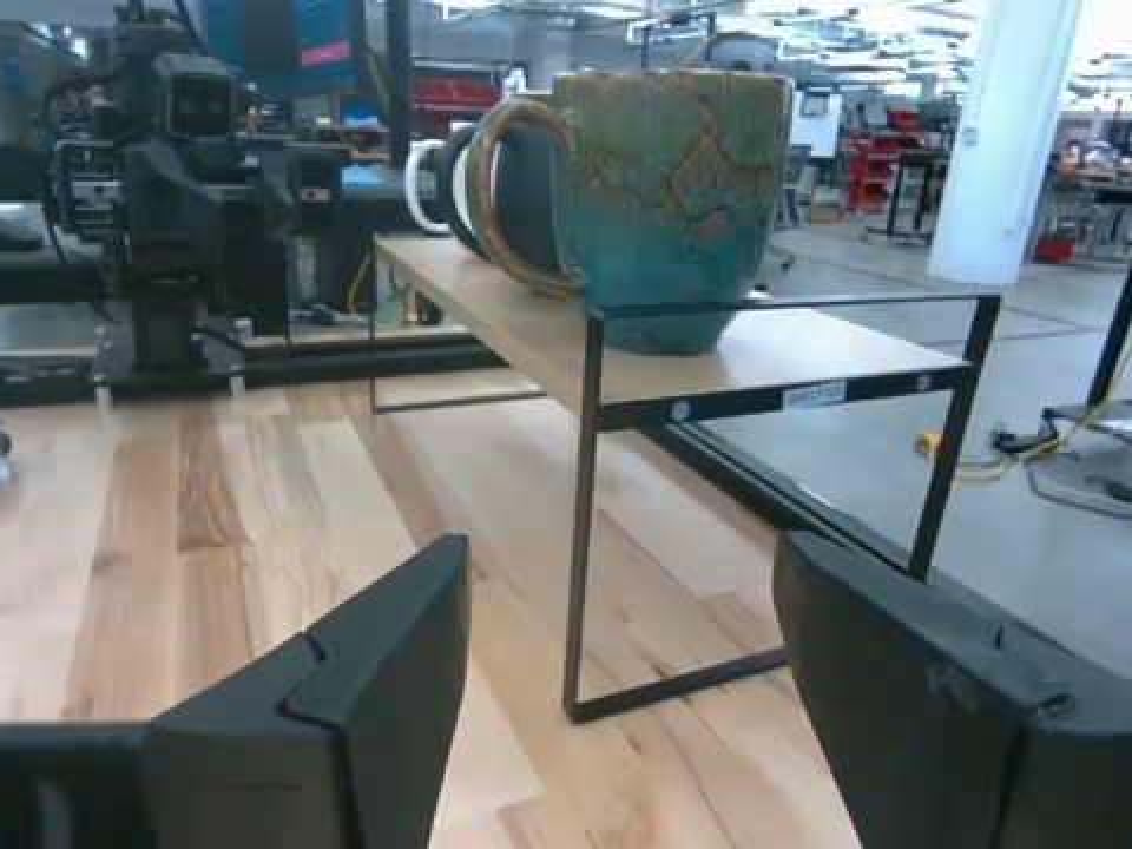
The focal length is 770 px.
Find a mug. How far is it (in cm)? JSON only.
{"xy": [670, 137], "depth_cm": 28.9}
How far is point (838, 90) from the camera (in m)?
4.860
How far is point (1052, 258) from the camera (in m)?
5.486
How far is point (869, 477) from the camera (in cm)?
257.3
